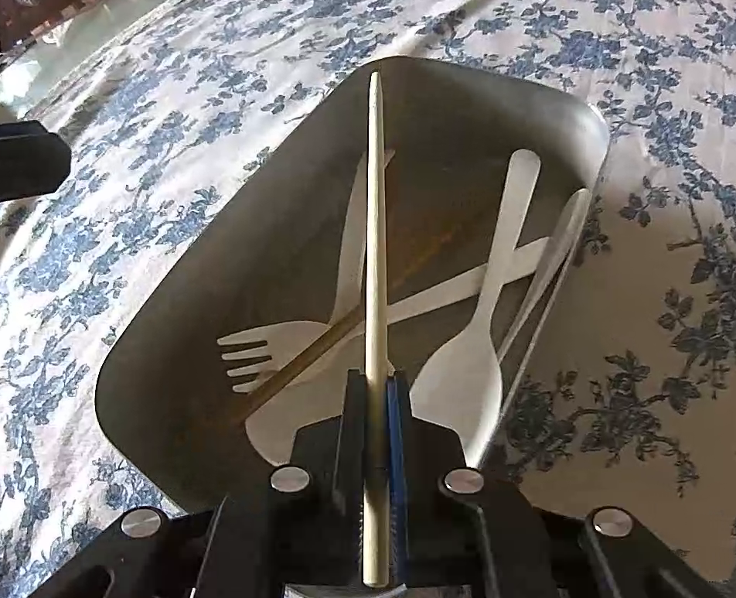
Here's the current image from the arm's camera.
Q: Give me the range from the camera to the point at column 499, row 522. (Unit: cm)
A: 7.0 cm
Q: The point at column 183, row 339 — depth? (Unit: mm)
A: 165 mm
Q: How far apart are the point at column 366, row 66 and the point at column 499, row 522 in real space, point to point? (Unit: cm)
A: 20.4 cm
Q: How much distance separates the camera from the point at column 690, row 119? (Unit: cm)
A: 23.8 cm
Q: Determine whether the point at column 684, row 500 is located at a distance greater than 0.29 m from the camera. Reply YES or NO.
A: NO
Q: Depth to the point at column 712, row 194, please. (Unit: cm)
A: 20.6 cm
